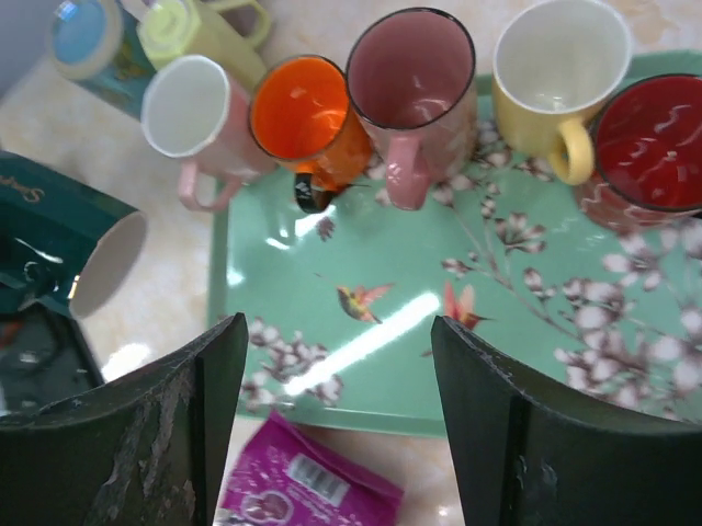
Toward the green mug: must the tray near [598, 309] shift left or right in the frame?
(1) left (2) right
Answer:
1
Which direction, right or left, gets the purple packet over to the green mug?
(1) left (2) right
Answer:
1
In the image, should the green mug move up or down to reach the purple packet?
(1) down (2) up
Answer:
1
